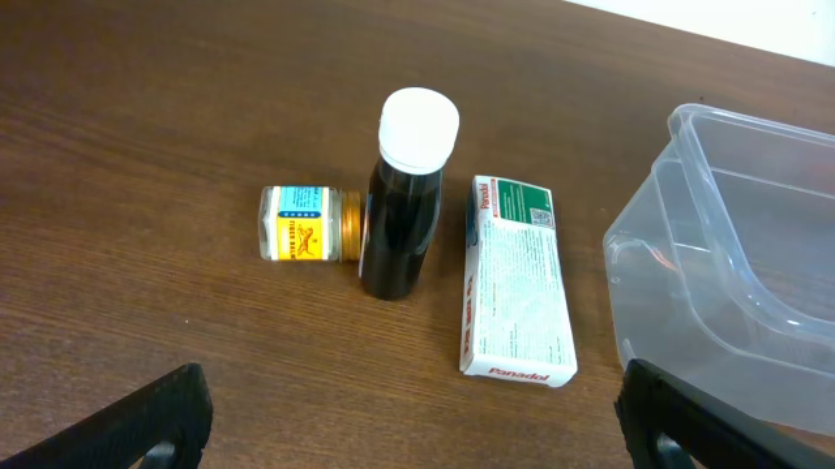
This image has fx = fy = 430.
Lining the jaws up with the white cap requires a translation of 0.1 centimeters right and 4.0 centimeters up.
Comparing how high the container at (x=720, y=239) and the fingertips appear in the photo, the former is higher.
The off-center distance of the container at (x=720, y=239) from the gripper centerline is 12.4 centimeters right.
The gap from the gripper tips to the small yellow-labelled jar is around 13.6 centimeters.
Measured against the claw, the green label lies right.
